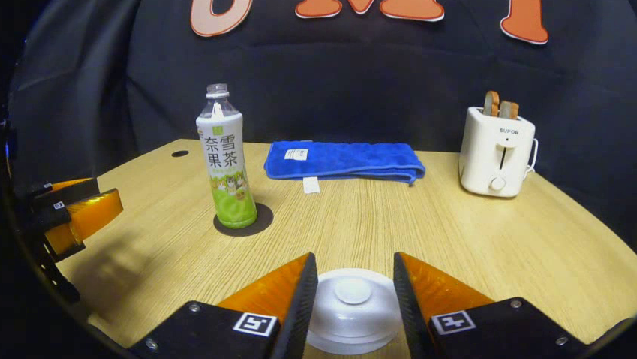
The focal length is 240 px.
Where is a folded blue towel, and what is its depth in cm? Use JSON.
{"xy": [344, 161], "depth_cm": 55.5}
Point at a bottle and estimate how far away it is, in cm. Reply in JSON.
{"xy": [225, 161], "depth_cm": 26.2}
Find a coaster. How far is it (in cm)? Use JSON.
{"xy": [262, 221], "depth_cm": 34.2}
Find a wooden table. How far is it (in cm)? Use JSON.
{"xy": [485, 242], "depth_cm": 29.7}
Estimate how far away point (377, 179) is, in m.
0.531
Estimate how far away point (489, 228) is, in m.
0.333
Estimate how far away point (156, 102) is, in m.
0.658
